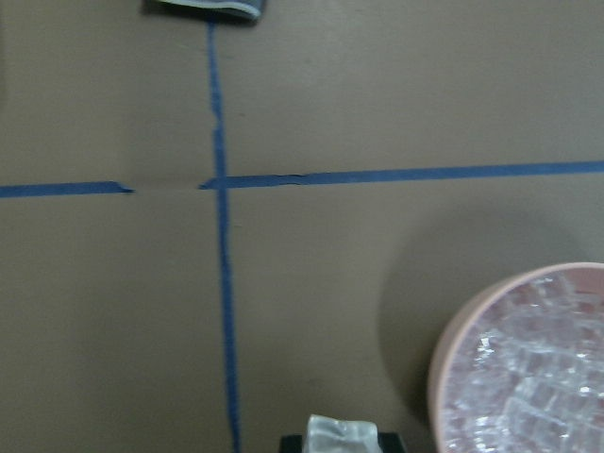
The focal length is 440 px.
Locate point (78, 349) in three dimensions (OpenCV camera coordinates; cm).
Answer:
(-18.6, 10.3, 36.1)

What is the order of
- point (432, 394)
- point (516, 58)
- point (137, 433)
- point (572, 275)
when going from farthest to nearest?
1. point (516, 58)
2. point (137, 433)
3. point (572, 275)
4. point (432, 394)

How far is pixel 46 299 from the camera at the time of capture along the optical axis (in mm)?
361

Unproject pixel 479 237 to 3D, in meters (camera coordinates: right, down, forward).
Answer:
(0.153, 0.011, 0.379)

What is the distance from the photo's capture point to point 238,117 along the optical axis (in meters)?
0.37

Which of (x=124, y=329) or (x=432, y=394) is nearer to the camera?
(x=432, y=394)

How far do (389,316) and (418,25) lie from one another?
255 millimetres

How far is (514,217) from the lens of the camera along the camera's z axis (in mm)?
381

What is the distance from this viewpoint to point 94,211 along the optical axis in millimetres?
365

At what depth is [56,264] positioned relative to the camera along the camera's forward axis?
362 mm

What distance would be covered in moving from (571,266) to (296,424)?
9.58 inches

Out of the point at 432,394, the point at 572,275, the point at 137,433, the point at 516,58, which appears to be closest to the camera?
the point at 432,394

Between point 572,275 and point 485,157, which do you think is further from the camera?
point 485,157

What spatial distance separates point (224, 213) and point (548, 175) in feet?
0.94

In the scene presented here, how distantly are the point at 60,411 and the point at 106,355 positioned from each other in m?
0.06

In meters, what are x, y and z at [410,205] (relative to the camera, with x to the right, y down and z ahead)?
(0.092, -0.017, 0.377)

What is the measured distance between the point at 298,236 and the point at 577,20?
317mm

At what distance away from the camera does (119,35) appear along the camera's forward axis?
0.37 meters

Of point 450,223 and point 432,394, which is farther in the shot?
point 450,223

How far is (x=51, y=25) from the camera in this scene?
1.208ft

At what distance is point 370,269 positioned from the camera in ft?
1.23

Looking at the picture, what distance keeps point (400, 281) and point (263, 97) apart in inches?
7.75

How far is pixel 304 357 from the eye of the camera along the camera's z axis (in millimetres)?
369
